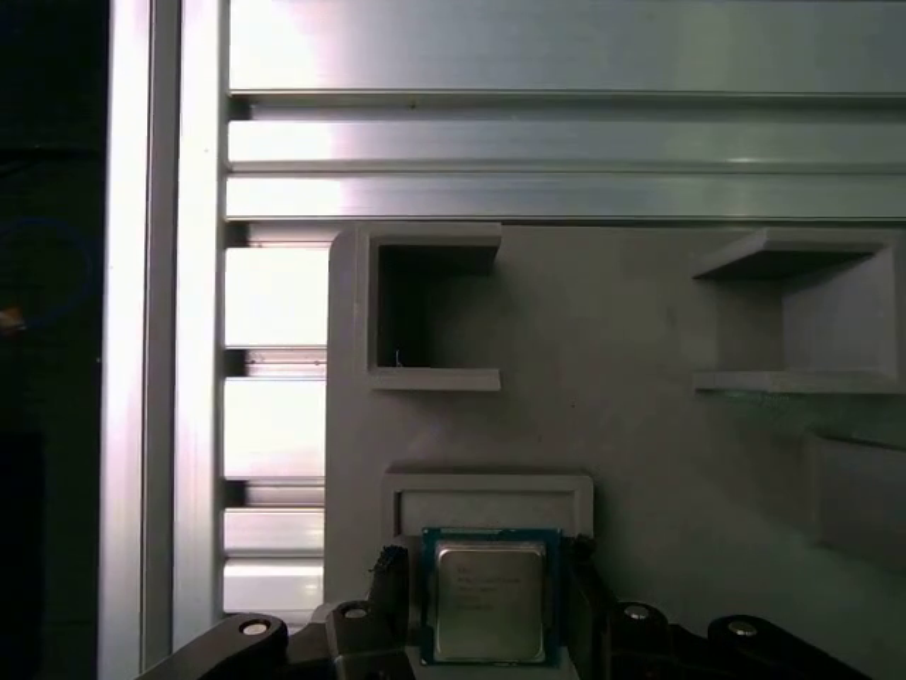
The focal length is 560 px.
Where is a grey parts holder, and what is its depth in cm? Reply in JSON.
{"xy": [810, 298], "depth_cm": 15.3}
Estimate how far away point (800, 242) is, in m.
0.13
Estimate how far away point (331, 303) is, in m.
0.17
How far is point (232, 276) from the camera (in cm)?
17.4
